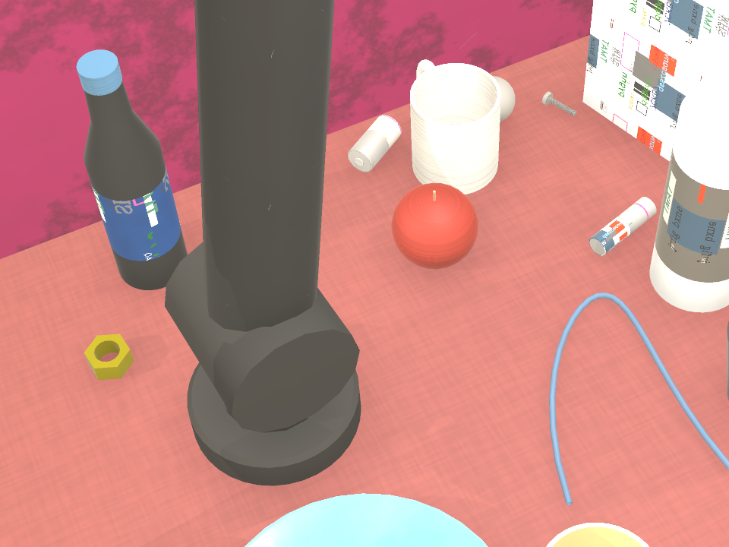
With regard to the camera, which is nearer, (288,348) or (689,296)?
(288,348)

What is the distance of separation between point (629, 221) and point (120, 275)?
434 mm

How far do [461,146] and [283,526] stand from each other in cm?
36.1

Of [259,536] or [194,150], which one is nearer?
[259,536]

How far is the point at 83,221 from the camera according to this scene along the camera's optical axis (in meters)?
1.41

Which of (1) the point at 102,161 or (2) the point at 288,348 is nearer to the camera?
(2) the point at 288,348

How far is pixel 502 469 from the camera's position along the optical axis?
1012 mm

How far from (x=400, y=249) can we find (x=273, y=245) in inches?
11.05

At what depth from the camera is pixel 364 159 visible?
1.19 metres

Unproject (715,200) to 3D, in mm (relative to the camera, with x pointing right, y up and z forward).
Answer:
(257, 53, 984)

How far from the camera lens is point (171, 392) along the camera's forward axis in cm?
107.0

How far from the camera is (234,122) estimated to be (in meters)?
0.77

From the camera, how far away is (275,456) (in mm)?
989

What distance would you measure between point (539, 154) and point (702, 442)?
1.039 ft

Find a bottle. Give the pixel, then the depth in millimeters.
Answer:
(129, 178), 1026 millimeters

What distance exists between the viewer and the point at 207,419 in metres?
1.01

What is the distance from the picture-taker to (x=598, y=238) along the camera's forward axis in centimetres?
112.1

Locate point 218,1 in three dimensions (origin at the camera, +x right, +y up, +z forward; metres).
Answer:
(-0.077, 0.144, 0.711)
